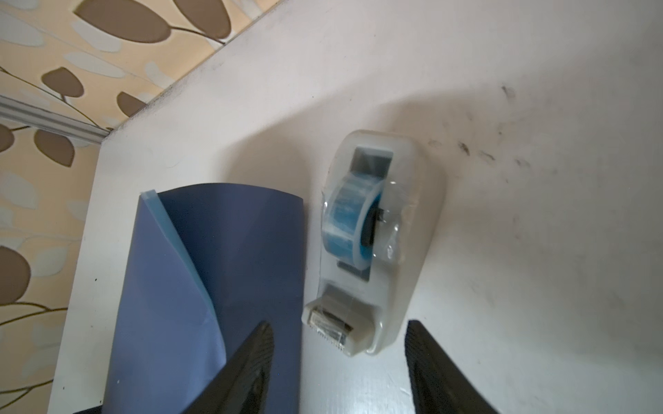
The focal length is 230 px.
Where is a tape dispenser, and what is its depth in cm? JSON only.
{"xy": [373, 247], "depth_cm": 12.0}
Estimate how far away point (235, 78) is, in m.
0.302
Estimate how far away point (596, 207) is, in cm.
11.1
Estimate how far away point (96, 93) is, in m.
0.478
